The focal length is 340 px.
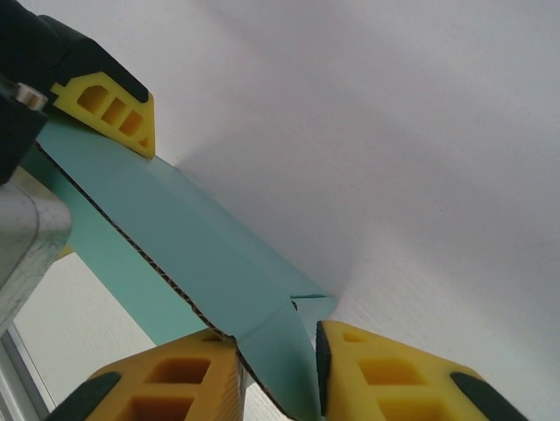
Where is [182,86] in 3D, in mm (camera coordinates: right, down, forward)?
(-76, -97, 267)

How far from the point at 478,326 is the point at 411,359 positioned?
136 mm

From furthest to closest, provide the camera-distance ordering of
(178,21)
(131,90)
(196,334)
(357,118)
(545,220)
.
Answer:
(178,21)
(357,118)
(545,220)
(131,90)
(196,334)

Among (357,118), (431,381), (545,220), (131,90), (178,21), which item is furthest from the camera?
(178,21)

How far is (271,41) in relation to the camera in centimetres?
24.6

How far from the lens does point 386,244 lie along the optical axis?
198 millimetres

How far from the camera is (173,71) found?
0.896 ft

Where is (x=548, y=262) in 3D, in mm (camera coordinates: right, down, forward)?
(136, 26, 171)

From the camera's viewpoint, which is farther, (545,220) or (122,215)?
(545,220)

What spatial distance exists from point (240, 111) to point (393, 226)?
13.3cm

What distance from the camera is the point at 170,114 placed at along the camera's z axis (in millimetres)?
267

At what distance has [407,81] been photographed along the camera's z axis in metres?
0.208

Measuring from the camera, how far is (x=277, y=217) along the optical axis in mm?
224

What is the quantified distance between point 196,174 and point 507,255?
7.90 inches

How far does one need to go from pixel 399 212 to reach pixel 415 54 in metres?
0.099

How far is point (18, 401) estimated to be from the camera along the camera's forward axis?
0.275 m

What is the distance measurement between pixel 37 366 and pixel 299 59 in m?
0.313

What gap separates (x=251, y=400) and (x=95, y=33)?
333 mm

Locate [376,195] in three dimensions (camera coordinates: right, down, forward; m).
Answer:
(0.058, -0.009, 0.205)

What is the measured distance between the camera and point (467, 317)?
179 mm

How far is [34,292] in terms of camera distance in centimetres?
28.8

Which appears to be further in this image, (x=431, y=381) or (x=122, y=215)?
(x=122, y=215)

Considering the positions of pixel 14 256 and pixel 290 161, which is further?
pixel 290 161
